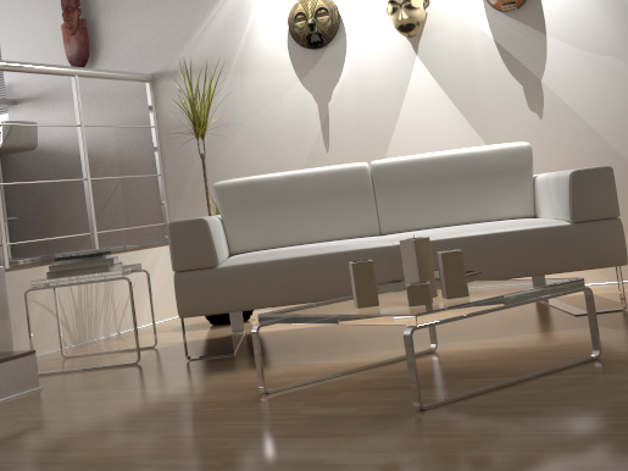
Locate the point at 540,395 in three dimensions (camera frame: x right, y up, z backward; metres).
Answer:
(0.59, -0.42, -2.94)

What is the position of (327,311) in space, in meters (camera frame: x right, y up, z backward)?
(0.04, -0.23, -3.27)

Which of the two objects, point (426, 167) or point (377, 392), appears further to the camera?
point (426, 167)

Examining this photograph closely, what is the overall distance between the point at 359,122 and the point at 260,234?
4.33 ft

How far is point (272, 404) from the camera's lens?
10.6 ft

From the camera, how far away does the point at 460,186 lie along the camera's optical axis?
4.91m

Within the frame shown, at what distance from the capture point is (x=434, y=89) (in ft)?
18.9

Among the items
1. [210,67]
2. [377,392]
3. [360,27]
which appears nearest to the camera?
[377,392]

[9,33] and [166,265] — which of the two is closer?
[166,265]

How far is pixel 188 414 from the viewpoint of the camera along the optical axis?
3.24 meters

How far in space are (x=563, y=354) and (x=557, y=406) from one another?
31.4 inches

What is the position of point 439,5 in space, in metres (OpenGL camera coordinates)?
(0.66, 1.22, -5.70)

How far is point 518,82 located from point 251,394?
2.78 metres

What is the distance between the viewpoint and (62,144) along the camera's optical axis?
6.80 m

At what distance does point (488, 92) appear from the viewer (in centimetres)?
564

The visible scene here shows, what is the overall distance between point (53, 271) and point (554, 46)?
108 inches

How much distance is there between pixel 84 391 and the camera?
3928 mm

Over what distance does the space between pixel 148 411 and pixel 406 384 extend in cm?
80

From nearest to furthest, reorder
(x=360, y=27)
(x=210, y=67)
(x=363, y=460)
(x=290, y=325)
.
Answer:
(x=363, y=460)
(x=290, y=325)
(x=360, y=27)
(x=210, y=67)

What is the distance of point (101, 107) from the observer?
21.8 feet

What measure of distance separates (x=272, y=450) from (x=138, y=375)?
1.65 m

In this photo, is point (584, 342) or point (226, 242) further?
point (226, 242)

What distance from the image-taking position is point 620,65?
537 cm
